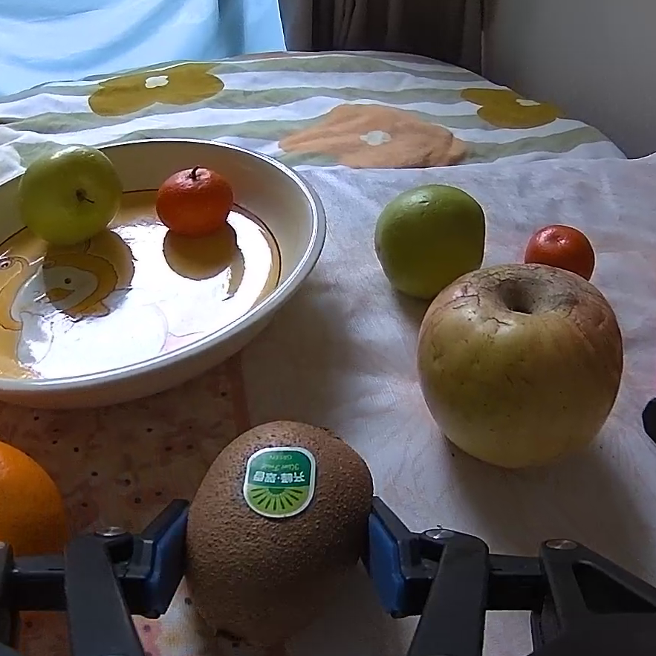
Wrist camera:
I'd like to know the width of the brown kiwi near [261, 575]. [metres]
0.042 metres
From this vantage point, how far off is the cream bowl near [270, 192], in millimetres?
272 millimetres
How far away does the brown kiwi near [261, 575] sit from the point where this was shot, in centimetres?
12.1 centimetres
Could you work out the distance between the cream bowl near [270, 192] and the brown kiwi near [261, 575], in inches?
8.2 inches
